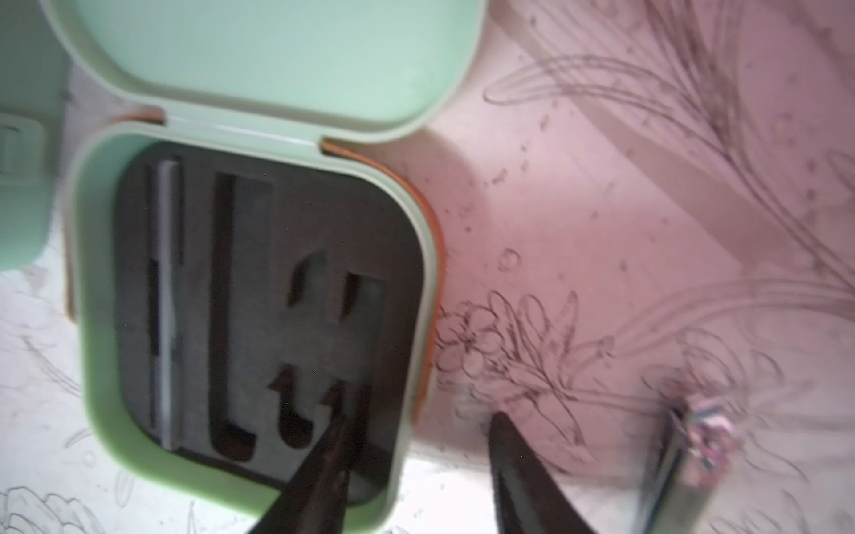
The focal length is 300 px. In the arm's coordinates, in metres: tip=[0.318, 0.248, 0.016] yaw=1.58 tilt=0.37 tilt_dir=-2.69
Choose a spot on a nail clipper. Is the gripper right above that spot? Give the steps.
Nail clipper: pixel (694, 444)
Where the gripper would land: (425, 420)
Offset right in the image ≈ 0.076 m
Offset up in the image ≈ 0.005 m (as if seen from straight overhead; perspective puts the point's pixel below the landing spot)
Image right, in the arm's axes = (cos(yaw), sin(yaw)) = (cos(1.58), sin(1.58)) = (-0.009, 1.000)
Image up, in the arm's axes = (-sin(yaw), cos(yaw)) = (-1.000, -0.009)
Move = offset right × image right + offset up × image up = 0.076 × (-0.009, 1.000) + 0.005 × (-1.000, -0.009) = (-0.006, 0.076) m
New position = tip + move = (0.318, 0.248) + (-0.006, 0.076) = (0.312, 0.324) m
Length of the move = √((-0.006)² + 0.076²) = 0.076 m
Lined up (within 0.02 m)? 0.076 ≥ 0.02, so no
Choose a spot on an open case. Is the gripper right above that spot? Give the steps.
Open case: pixel (89, 323)
Where the gripper would land: (425, 420)
Offset right in the image ≈ -0.104 m
Offset up in the image ≈ 0.032 m
Image right, in the arm's axes = (cos(yaw), sin(yaw)) = (cos(1.58), sin(1.58)) = (-0.009, 1.000)
Image up, in the arm's axes = (-sin(yaw), cos(yaw)) = (-1.000, -0.009)
Move = offset right × image right + offset up × image up = -0.104 × (-0.009, 1.000) + 0.032 × (-1.000, -0.009) = (-0.031, -0.104) m
New position = tip + move = (0.318, 0.248) + (-0.031, -0.104) = (0.287, 0.144) m
Length of the move = √((-0.031)² + (-0.104)²) = 0.109 m
Lined up (within 0.02 m)? 0.109 ≥ 0.02, so no
